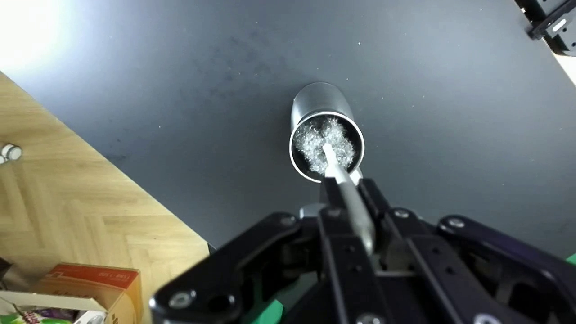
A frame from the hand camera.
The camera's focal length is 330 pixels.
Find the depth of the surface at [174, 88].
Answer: 58.9 centimeters
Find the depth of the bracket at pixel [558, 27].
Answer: 49.1 centimeters
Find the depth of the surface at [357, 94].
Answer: 57.6 centimeters
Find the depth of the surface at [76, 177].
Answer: 152.9 centimeters
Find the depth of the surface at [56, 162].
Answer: 150.8 centimeters
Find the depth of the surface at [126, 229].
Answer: 160.9 centimeters
